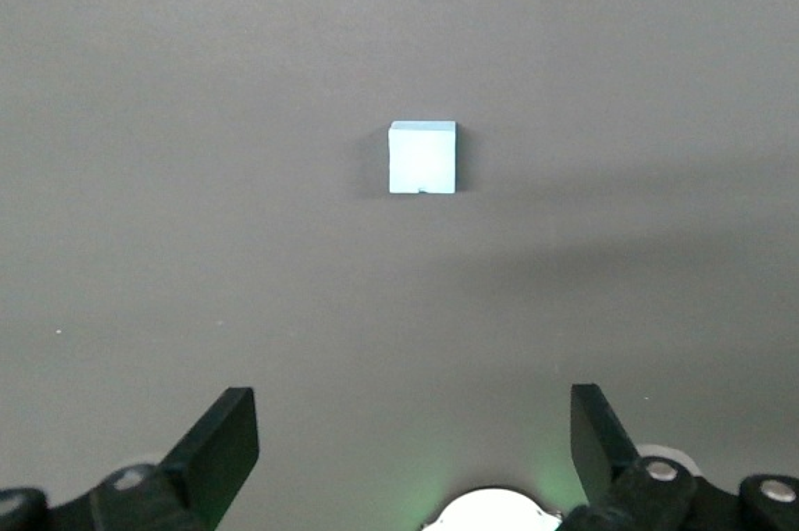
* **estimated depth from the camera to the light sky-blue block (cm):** 50
